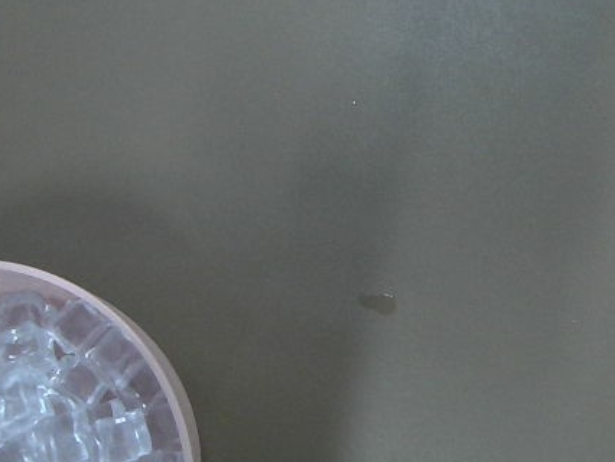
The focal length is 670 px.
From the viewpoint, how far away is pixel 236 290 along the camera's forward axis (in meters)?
0.387

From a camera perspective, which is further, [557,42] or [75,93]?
[75,93]

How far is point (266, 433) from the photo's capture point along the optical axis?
37.6 cm

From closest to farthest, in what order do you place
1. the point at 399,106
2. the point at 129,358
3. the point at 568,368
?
the point at 129,358 → the point at 568,368 → the point at 399,106

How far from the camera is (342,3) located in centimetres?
39.8

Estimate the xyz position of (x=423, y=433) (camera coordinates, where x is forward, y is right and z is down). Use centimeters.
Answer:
(36.7, 6.5, 11.4)

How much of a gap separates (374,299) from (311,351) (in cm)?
4.7

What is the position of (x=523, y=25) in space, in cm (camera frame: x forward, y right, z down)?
(38.5, 12.6, -12.0)

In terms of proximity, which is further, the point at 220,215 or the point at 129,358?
the point at 220,215

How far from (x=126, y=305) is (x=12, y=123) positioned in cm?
13.0

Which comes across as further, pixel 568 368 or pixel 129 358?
pixel 568 368

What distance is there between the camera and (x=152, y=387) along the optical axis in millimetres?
328

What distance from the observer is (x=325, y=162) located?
1.276 ft

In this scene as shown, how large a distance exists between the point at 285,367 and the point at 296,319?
0.028 meters

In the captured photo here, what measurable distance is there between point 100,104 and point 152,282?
0.363 feet

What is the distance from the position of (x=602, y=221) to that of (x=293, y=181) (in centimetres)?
17.8

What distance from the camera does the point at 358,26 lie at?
39.6 cm

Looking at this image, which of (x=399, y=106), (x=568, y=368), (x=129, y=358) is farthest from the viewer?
(x=399, y=106)

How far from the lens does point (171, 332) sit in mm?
389

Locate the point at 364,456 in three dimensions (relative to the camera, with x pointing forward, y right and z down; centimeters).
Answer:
(36.9, 3.2, 12.7)

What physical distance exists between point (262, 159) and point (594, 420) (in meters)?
0.239

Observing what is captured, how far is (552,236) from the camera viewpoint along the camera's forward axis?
1.216ft

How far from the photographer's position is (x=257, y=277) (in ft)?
1.267
